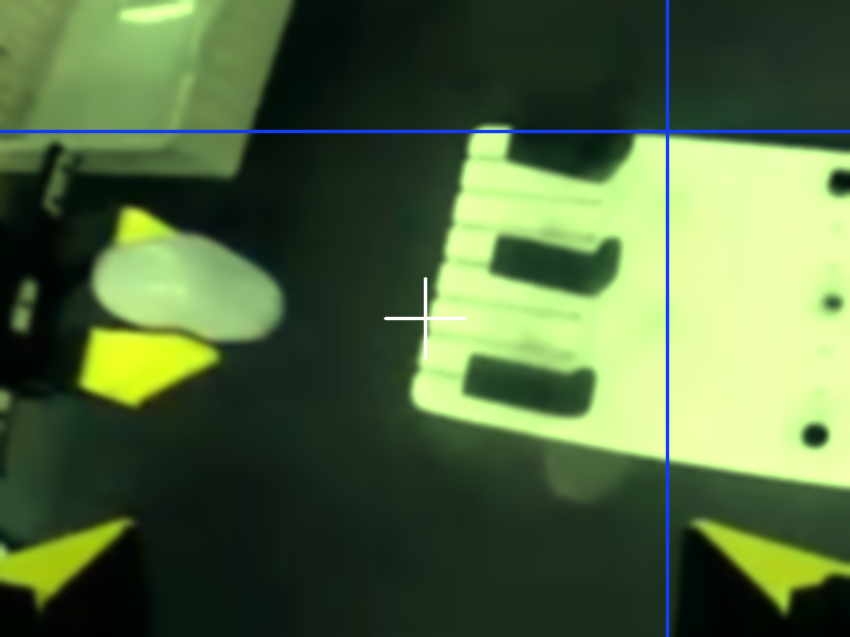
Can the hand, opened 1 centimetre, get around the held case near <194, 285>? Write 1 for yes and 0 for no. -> 0
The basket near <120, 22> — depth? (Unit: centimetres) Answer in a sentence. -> From the lens, the basket near <120, 22> is about 59.1 centimetres away.
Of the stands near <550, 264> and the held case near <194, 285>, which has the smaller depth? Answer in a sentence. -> From the camera's viewpoint, the closer of the stands near <550, 264> and the held case near <194, 285> is the held case.
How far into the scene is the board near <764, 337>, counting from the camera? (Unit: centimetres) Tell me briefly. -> The board near <764, 337> is at a depth of 31.5 centimetres.
